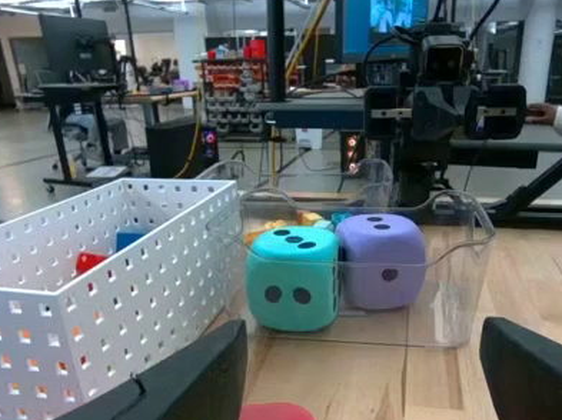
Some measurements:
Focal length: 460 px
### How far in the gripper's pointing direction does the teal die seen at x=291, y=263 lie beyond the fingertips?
~288 millimeters.

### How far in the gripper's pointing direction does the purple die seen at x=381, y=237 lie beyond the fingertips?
~335 millimeters.

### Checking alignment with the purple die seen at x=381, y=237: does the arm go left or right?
Right.

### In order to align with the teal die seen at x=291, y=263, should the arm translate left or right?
Left.

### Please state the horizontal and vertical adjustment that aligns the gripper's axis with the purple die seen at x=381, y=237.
Right: 43 millimeters, down: 82 millimeters.

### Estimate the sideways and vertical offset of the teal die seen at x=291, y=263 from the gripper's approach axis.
Left: 42 millimeters, down: 91 millimeters.

